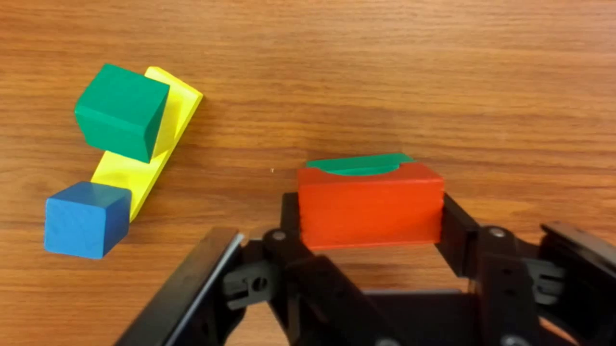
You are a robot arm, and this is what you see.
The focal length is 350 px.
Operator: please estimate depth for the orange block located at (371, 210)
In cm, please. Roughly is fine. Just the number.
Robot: 15
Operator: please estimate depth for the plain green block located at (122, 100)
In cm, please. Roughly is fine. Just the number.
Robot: 15
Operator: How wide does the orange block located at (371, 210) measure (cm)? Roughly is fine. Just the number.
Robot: 3
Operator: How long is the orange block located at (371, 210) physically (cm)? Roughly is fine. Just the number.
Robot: 6
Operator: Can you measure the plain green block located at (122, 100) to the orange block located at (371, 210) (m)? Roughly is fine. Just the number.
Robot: 0.11
